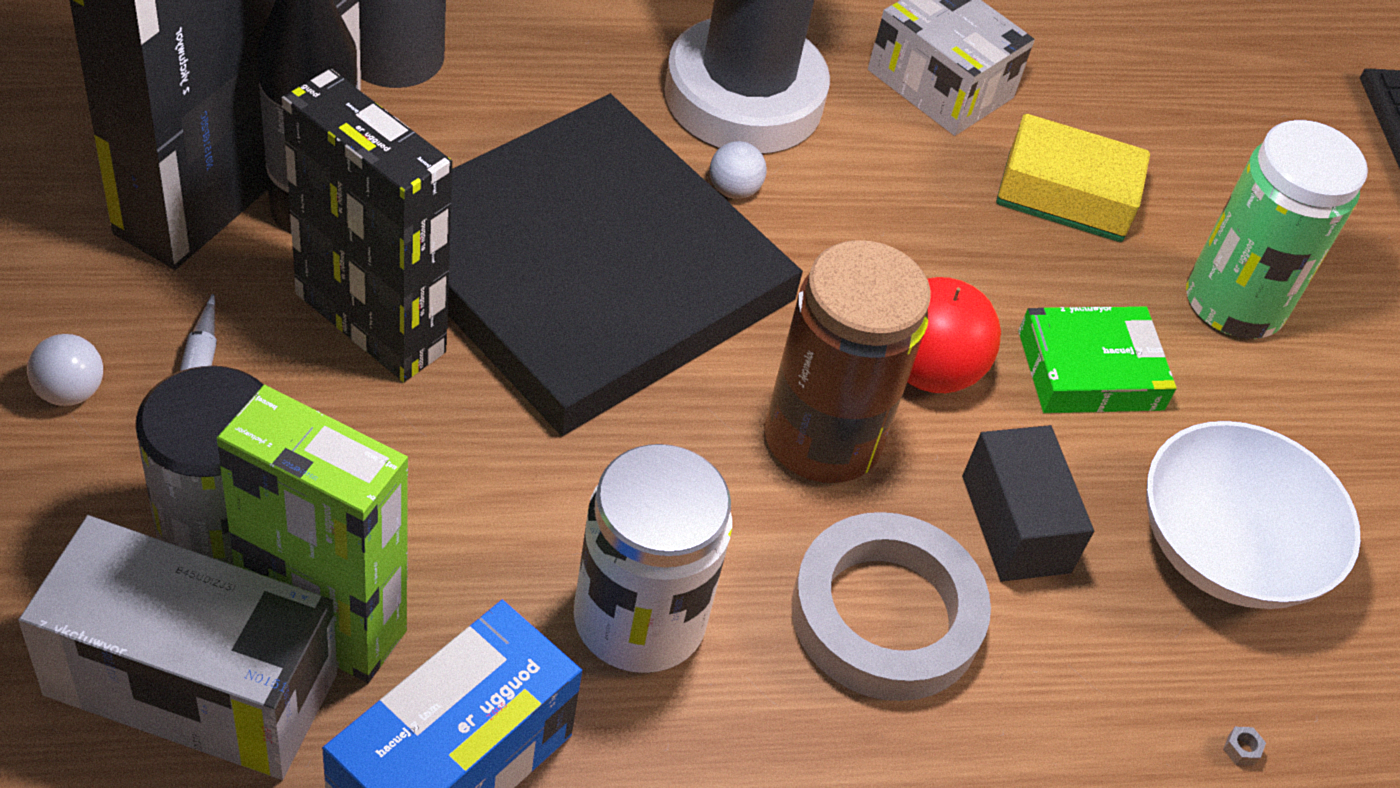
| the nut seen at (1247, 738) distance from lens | 102.8 cm |
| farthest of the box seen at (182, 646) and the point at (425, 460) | the point at (425, 460) |
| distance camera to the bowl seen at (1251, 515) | 113.0 cm |
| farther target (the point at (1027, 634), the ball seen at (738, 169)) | the ball seen at (738, 169) |
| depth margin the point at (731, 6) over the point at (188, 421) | 27.6 cm |
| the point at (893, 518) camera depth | 106.7 cm |
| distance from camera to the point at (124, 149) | 107.8 cm |
